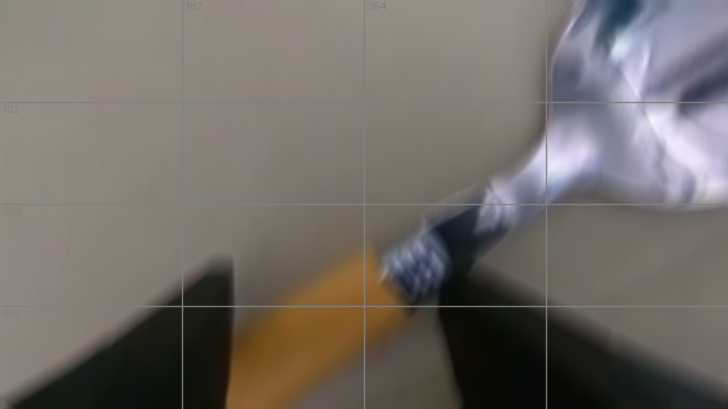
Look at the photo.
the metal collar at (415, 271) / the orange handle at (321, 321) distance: 0.018 m
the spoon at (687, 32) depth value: 0.107 m
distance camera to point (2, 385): 0.110 m
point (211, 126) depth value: 0.107 m
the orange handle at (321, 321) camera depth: 0.103 m
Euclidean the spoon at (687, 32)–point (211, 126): 0.082 m
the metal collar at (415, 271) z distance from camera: 0.103 m
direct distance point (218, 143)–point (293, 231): 0.021 m
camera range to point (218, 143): 0.107 m
